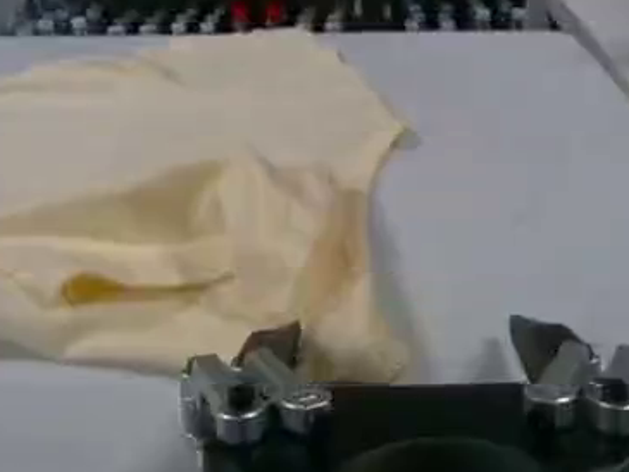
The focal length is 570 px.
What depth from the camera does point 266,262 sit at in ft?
0.858

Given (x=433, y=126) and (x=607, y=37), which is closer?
(x=433, y=126)

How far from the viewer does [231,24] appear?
4.470 ft

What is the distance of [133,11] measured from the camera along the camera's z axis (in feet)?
4.802

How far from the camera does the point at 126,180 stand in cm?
36.0

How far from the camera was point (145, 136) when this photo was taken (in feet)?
1.333

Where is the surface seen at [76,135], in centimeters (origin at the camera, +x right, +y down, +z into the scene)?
(-16.2, -7.0, 41.7)

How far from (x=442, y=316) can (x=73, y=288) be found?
16.3 centimetres

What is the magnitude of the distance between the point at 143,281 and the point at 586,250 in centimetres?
21.0

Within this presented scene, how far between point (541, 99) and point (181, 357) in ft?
1.071

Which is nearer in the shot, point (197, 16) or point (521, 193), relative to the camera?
point (521, 193)

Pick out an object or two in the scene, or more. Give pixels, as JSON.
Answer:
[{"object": "T-shirt", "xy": [114, 197]}]

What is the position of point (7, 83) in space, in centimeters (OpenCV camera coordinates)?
(-24.6, -12.4, 49.6)

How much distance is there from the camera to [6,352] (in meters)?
0.253

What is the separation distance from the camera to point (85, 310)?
10.10 inches

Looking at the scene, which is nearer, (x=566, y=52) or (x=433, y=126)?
(x=433, y=126)

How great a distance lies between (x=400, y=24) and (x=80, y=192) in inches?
41.60

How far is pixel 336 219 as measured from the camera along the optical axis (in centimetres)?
28.9
